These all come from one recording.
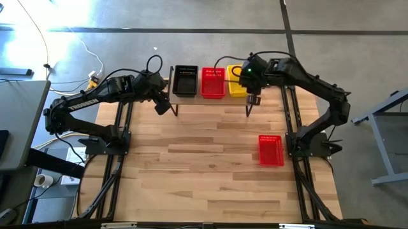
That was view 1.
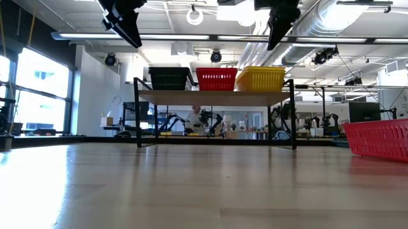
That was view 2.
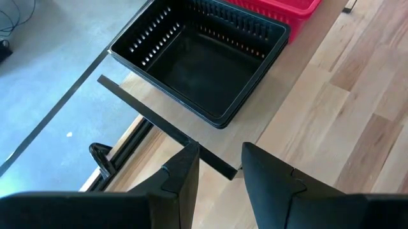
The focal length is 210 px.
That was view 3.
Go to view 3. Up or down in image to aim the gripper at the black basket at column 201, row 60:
up
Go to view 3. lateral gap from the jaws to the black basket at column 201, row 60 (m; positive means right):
-0.016
